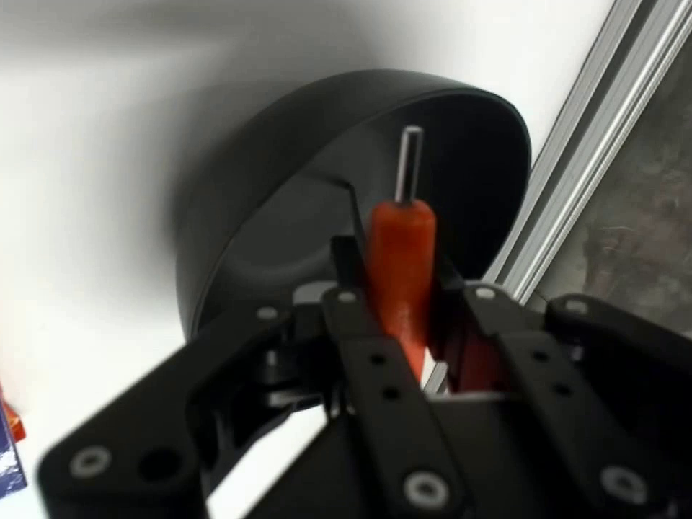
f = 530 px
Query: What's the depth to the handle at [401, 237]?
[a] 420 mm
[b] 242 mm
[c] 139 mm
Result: c
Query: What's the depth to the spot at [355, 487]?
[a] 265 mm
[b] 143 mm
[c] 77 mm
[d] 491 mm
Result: c
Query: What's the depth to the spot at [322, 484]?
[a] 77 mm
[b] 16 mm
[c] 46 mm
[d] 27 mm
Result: a
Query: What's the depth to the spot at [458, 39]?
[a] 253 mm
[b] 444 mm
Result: a
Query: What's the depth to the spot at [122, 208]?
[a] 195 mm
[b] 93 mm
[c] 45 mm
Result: a
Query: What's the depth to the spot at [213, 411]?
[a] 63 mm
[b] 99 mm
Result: b
